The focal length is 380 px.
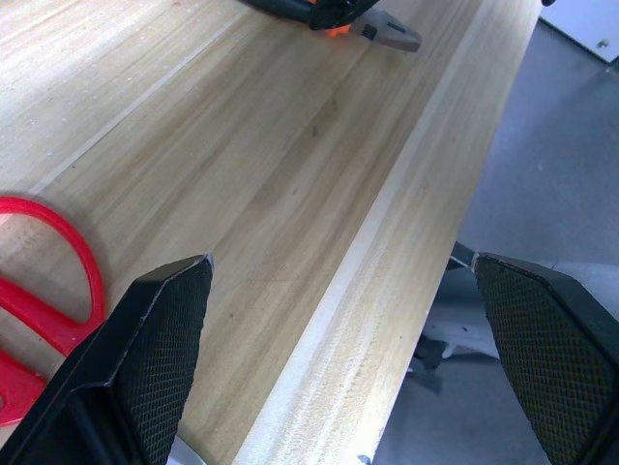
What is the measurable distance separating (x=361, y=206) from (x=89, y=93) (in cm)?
16.2

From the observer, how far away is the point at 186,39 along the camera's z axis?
9.37 inches

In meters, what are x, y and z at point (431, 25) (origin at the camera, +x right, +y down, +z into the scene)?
(0.105, -0.176, 0.317)

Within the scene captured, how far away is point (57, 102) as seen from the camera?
0.640 feet

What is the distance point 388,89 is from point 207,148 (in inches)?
5.54

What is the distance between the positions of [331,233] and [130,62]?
0.153 meters

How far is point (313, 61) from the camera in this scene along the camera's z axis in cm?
26.2

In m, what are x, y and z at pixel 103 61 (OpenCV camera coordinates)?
(-0.116, -0.098, 0.213)

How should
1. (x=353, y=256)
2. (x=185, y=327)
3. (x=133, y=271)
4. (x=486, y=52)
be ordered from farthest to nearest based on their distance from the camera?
(x=486, y=52) → (x=353, y=256) → (x=133, y=271) → (x=185, y=327)

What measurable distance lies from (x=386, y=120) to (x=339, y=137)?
41mm

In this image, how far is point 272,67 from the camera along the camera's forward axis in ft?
0.819

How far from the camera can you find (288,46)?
10.26 inches

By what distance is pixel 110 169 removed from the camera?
19.0 centimetres

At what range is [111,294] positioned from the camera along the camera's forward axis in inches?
6.56

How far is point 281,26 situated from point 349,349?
22.1 centimetres

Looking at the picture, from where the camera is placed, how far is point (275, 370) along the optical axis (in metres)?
0.177

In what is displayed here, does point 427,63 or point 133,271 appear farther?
point 427,63

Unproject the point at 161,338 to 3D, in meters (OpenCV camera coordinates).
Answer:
(-0.027, 0.019, 0.070)

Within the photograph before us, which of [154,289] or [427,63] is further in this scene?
[427,63]

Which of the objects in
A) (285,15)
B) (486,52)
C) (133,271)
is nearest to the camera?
(133,271)

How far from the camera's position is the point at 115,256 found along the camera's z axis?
0.175 metres

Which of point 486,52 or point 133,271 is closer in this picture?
point 133,271

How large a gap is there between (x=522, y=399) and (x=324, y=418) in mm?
112
